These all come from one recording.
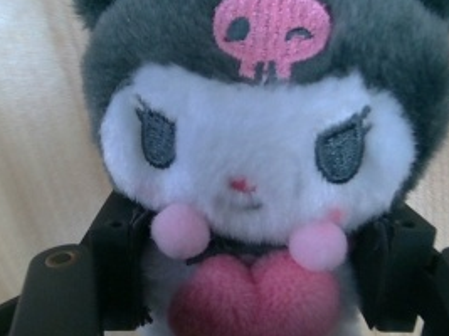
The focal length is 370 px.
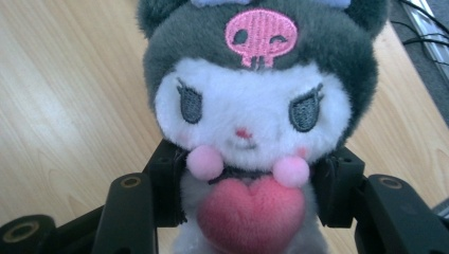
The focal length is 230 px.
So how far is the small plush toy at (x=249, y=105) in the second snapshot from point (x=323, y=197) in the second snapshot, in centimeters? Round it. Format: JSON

{"estimate_cm": 4}

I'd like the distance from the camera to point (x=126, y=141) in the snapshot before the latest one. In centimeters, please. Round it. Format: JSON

{"estimate_cm": 6}

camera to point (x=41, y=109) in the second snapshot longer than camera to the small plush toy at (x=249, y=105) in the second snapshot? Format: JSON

{"estimate": true}

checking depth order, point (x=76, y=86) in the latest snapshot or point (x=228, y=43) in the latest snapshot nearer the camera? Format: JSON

{"estimate": "point (x=228, y=43) in the latest snapshot"}

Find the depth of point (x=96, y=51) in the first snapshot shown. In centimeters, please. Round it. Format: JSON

{"estimate_cm": 6}

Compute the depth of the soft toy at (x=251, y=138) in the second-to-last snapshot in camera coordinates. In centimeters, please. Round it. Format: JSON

{"estimate_cm": 6}

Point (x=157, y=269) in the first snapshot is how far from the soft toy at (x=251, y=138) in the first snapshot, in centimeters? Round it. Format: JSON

{"estimate_cm": 3}

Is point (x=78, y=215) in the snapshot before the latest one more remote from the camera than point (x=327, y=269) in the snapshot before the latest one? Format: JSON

{"estimate": true}

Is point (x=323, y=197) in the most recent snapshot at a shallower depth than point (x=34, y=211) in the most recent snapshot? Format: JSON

{"estimate": true}

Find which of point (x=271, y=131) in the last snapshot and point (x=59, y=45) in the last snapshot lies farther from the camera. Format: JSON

{"estimate": "point (x=59, y=45) in the last snapshot"}

